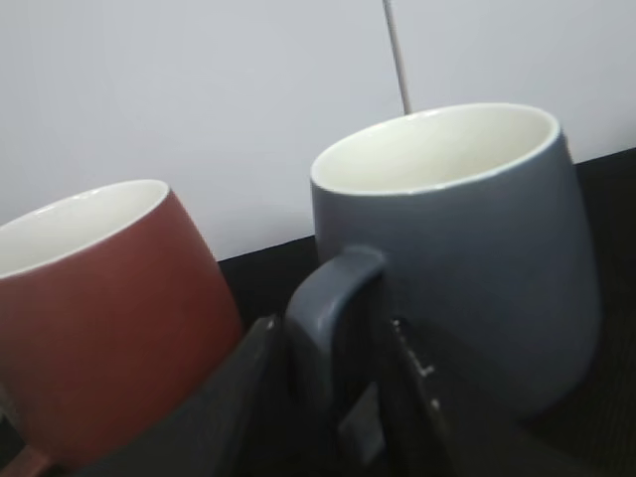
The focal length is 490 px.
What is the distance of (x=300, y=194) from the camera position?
1.046 ft

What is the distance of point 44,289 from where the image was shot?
0.14 m

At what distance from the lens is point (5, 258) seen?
0.19 meters

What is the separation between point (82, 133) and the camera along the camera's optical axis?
0.30 m

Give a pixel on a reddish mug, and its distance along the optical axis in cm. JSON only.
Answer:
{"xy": [100, 299], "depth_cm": 15.1}

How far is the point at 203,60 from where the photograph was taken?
0.939 ft

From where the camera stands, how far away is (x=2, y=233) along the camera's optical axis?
0.20 metres

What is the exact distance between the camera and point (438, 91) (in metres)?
0.30

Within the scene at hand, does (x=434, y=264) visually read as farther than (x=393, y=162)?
No

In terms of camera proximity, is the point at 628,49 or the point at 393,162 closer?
the point at 393,162

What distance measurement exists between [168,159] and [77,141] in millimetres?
54

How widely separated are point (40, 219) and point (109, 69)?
116 millimetres

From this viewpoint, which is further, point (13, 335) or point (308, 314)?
point (13, 335)

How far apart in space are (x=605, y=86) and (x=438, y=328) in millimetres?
264

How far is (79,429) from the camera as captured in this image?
0.517ft

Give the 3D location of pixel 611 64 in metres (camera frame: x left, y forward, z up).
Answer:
(-0.181, 0.305, 0.097)

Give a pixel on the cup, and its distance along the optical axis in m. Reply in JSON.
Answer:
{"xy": [467, 249], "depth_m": 0.117}

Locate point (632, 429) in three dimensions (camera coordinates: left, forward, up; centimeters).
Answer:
(-8.5, 13.3, -5.6)
